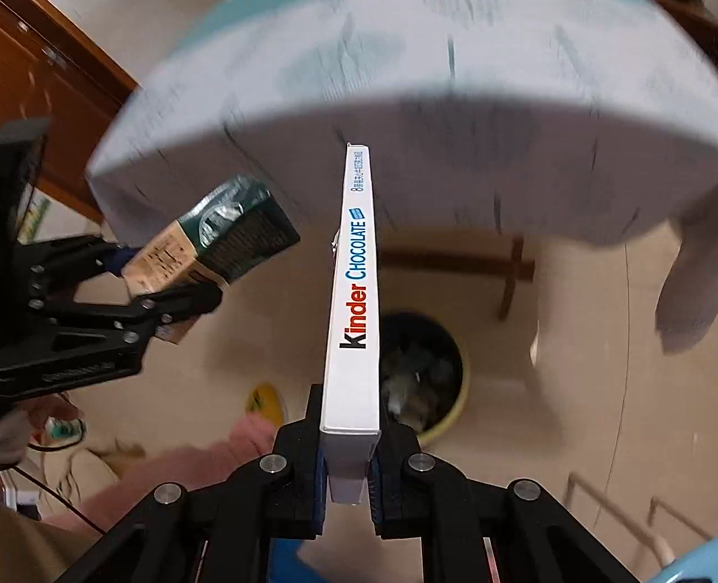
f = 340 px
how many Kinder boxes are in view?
There is one Kinder box.
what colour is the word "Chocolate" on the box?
Blue
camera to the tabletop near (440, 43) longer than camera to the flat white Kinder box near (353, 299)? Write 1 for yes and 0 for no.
1
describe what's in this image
A black gripper holds a Kinder Chocolate box upright in front of a cloth-covered table, while another gripper on the left holds a small green and tan package above a tiled floor.
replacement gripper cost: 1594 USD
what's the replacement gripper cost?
1594 USD
